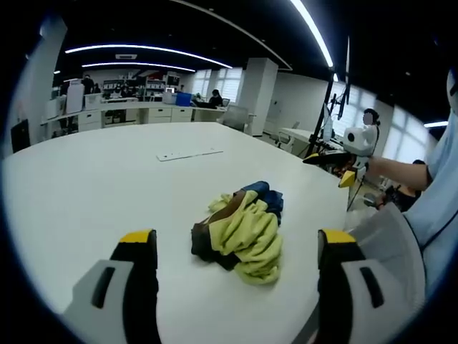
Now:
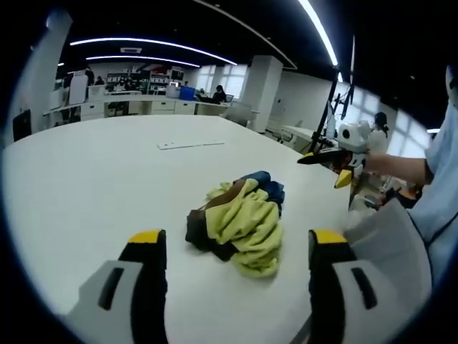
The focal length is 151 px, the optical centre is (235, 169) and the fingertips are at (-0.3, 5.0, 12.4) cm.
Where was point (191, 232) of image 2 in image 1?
[196, 245]
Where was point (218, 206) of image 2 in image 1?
[220, 220]
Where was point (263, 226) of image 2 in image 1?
[263, 237]
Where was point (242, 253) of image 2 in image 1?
[244, 263]
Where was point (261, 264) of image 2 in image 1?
[263, 272]
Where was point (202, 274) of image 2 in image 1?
[207, 283]
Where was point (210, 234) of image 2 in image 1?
[213, 247]
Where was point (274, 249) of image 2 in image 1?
[274, 259]
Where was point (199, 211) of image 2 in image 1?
[202, 225]
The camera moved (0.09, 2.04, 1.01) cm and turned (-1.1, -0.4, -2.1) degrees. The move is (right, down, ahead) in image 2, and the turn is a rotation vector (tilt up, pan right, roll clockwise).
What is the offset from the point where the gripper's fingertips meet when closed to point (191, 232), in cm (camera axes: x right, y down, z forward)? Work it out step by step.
In image 1: (196, 245)
Lens distortion: too large to triangulate
Depth ≈ 21.0 cm
Right of the camera ≈ -6.8 cm
Down from the camera ≈ 9.7 cm
From the fingertips = (right, down, depth) − fingertips = (-6.8, 9.7, 21.0) − (-0.3, 5.0, 12.4) = (-6.5, 4.7, 8.6) cm
Between the fingers? no
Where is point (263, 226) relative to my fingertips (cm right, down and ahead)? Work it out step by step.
In image 1: (263, 237)
Lens distortion: small
Corrected for the turn = (263, 237) rotated by (1.1, 0.4, 2.1) degrees = (261, 235)
Parallax in y = 235 − 226 = 9 px, too small to triangulate
Depth ≈ 20.4 cm
Right of the camera ≈ 4.0 cm
Down from the camera ≈ 8.2 cm
From the fingertips = (right, down, depth) − fingertips = (4.0, 8.2, 20.4) − (-0.3, 5.0, 12.4) = (4.3, 3.2, 8.0) cm
Between the fingers? no
